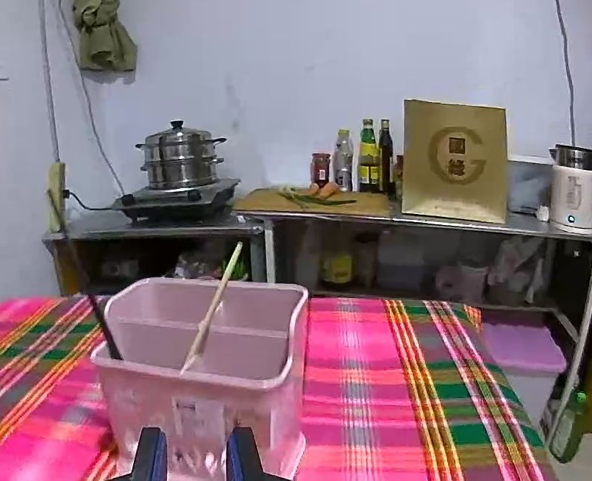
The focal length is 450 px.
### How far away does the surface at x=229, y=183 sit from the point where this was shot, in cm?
151.7 cm

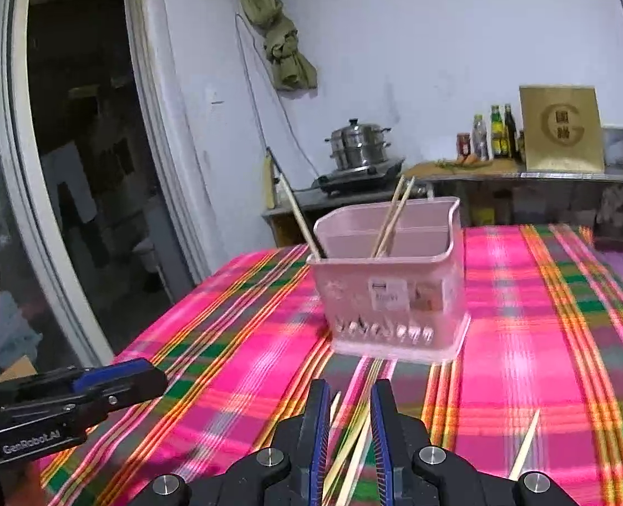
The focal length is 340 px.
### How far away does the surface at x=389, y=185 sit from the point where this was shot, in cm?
131.5 cm

